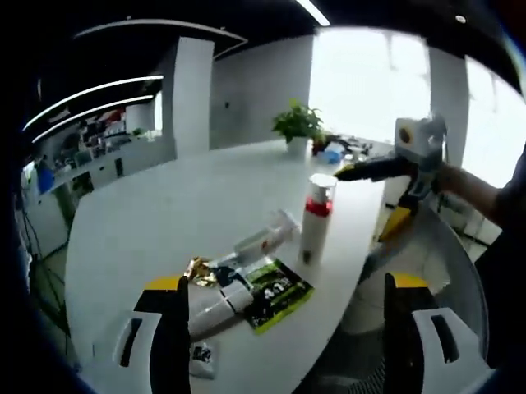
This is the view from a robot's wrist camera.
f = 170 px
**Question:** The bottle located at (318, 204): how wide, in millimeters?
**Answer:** ~39 millimeters

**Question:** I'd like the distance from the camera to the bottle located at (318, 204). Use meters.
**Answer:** ~0.244 meters

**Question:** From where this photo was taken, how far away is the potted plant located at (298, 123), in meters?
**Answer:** ~1.008 meters

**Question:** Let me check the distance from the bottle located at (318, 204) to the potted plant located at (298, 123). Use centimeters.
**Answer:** ~91.1 centimeters

